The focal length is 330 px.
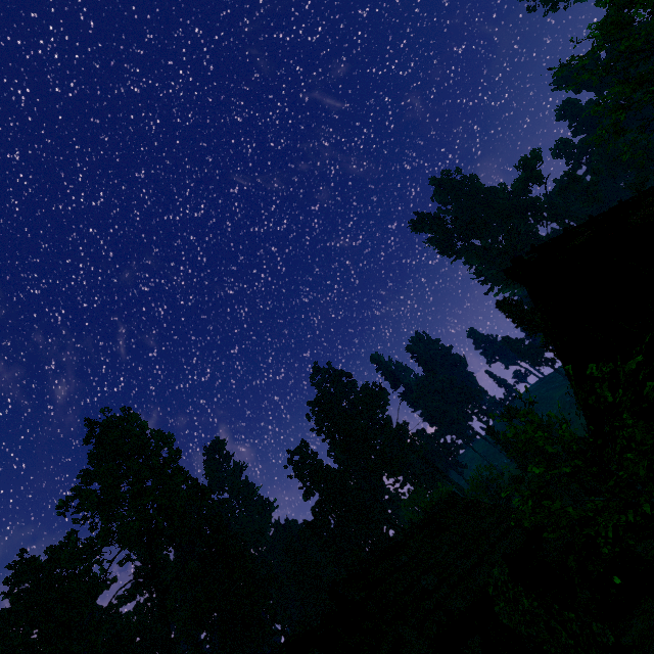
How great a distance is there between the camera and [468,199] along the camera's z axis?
258ft

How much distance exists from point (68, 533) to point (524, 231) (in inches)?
4101

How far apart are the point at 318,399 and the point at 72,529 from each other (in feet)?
147

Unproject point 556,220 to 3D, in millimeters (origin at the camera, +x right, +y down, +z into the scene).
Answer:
(48145, -22410, 68625)

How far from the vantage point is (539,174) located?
71375 millimetres

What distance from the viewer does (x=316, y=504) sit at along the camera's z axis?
62.3 m

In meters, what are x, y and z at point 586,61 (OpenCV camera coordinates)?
(13.76, -14.09, 17.38)

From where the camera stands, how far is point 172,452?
5200 centimetres

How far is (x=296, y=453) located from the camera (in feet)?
217

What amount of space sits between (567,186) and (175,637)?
4308 inches

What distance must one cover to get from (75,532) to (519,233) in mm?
102709

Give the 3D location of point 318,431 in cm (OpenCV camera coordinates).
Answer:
(-177, 2132, 6656)

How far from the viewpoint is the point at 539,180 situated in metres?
71.9

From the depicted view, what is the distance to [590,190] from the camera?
65.5 m

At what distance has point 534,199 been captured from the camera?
243ft

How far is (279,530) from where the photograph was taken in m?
79.8

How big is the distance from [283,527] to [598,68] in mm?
85118
